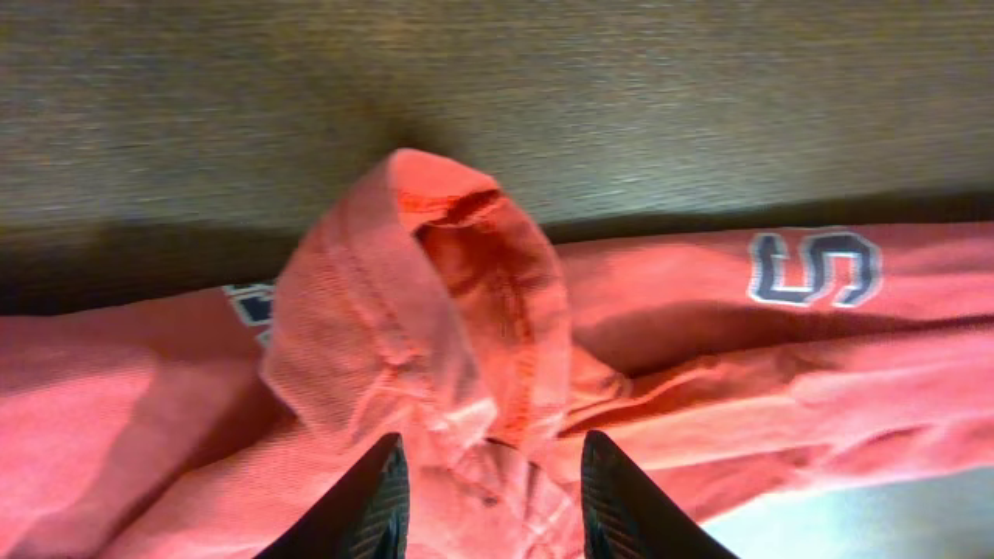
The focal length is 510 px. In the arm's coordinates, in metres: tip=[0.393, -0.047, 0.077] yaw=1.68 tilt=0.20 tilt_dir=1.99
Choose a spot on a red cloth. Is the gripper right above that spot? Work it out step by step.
Red cloth: pixel (774, 373)
Spot straight below the gripper: (478, 402)
Gap right in the image ≈ 0.112 m
Gap up in the image ≈ -0.030 m (measured in the arm's xy plane; from this camera angle, the point appears above the landing spot)
Image right, in the arm's axes = (cos(yaw), sin(yaw)) = (cos(1.68), sin(1.68)) = (-0.109, 0.994)
Image up, in the arm's axes = (-sin(yaw), cos(yaw)) = (-0.994, -0.109)
Move = gap right · image right + gap up · image up = 0.112 · (-0.109, 0.994) + (-0.030) · (-0.994, -0.109) = (0.018, 0.115) m
New position = tip + move = (0.393, -0.047) + (0.018, 0.115) = (0.411, 0.068) m
Length of the move = √(0.018² + 0.115²) = 0.116 m
Lined up (within 0.02 m)? 0.116 ≥ 0.02, so no
